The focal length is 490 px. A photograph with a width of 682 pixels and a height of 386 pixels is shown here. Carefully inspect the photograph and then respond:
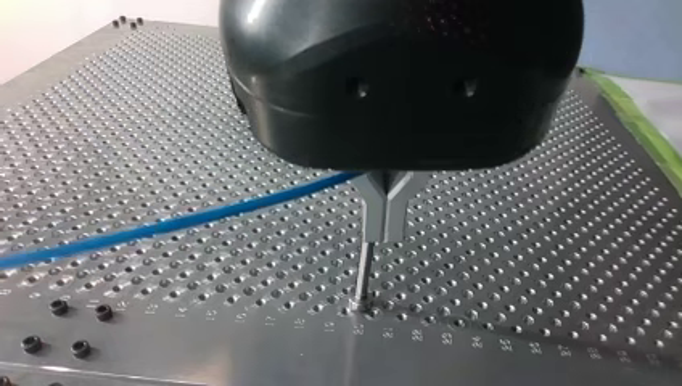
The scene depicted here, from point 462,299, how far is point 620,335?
0.111m

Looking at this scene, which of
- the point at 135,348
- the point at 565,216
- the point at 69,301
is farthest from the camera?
the point at 565,216

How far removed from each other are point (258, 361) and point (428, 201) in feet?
0.772

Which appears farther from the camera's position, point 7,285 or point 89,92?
point 89,92

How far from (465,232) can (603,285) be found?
0.115m

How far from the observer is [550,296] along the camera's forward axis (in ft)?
1.224

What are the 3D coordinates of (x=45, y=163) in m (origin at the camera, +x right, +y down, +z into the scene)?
(-0.286, -0.043, 0.466)

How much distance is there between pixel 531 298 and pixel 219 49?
620mm

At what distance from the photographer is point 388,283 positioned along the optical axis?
371 millimetres

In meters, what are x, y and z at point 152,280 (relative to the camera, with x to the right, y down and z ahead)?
(-0.140, 0.052, 0.352)

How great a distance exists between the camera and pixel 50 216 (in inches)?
15.87

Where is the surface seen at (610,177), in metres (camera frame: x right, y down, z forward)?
(0.289, -0.033, 0.538)

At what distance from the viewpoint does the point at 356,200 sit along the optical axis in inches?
18.13

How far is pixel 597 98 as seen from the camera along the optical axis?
738 millimetres

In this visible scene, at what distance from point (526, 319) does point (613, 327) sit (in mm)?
62

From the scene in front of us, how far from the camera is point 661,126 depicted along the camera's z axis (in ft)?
2.224

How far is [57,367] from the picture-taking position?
0.288 metres

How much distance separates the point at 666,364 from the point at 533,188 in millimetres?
216

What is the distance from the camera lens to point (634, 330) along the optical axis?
352mm

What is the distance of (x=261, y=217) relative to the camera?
42.9cm

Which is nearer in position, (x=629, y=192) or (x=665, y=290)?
(x=665, y=290)

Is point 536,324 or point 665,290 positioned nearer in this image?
point 536,324

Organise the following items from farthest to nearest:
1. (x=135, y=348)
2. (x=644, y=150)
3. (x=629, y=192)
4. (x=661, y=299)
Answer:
1. (x=644, y=150)
2. (x=629, y=192)
3. (x=661, y=299)
4. (x=135, y=348)
